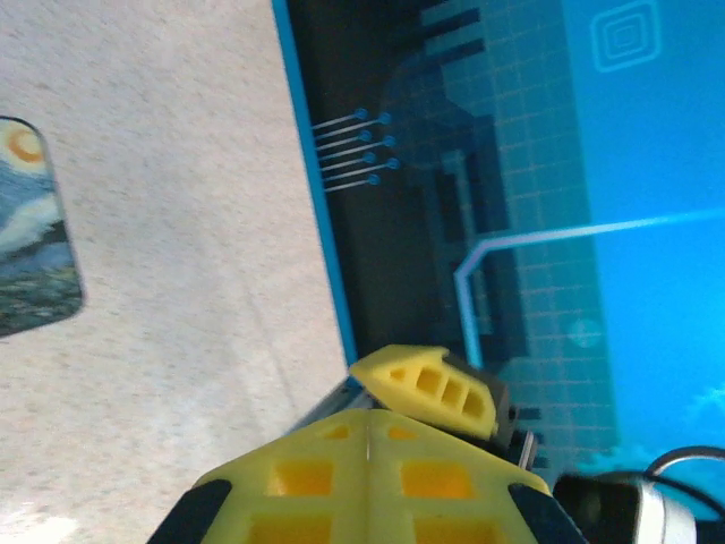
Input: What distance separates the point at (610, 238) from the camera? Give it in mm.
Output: 624 millimetres
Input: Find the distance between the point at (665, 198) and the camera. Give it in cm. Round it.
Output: 59 centimetres
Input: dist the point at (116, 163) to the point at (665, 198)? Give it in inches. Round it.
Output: 26 inches
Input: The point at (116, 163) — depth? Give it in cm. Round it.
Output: 41 centimetres
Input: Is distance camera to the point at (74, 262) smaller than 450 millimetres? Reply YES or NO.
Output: YES
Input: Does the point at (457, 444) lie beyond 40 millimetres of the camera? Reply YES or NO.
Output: YES
